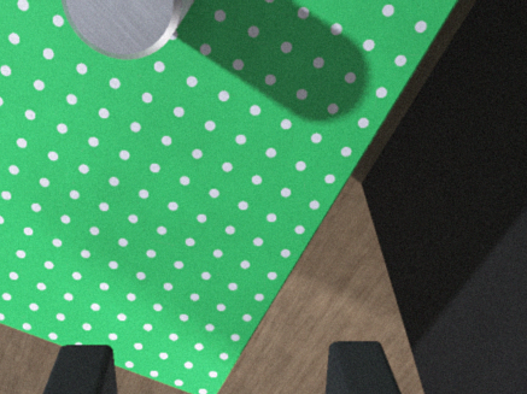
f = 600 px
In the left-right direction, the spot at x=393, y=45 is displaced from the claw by 12.9 cm to the right.
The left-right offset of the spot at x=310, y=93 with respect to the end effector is 7.1 cm to the right.
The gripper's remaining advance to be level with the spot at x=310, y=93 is 38.4 cm.
